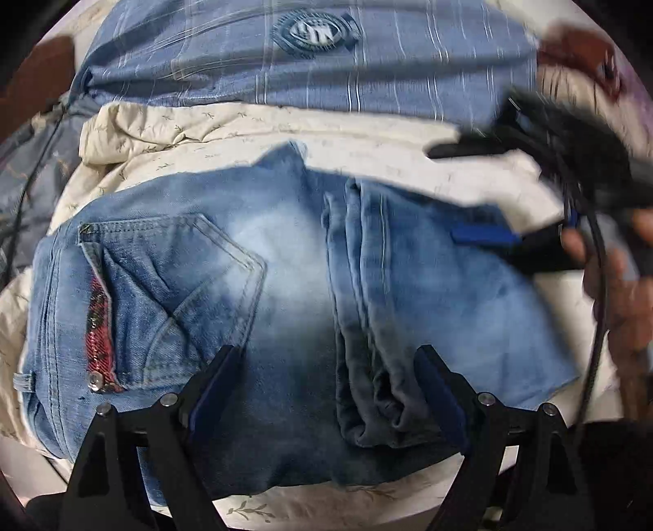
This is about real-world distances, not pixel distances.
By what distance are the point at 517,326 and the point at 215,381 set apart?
18.7 cm

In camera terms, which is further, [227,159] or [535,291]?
[227,159]

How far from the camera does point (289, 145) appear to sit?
0.182 m

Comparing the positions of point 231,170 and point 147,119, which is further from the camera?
point 147,119

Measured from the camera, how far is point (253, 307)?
0.445ft

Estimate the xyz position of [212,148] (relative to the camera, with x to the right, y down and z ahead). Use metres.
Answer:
(-0.151, -0.175, 0.278)

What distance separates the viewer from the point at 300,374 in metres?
0.120

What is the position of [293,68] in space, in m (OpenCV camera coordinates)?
(-0.053, -0.349, 0.300)

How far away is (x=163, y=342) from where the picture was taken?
0.332ft

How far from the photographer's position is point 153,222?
13.3 cm

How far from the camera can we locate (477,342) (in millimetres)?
133

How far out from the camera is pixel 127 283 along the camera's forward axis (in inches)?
4.15

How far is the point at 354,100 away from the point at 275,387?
0.433 m

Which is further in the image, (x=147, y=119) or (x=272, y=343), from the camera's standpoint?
(x=147, y=119)

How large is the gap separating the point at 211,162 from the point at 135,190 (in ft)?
0.429

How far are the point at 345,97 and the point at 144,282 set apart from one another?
1.347 feet

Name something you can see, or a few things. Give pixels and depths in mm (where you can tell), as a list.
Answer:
- blue plaid pillow (310,61)
- black cable (600,311)
- cream bedsheet (172,135): 281 mm

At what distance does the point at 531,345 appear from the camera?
0.424 feet
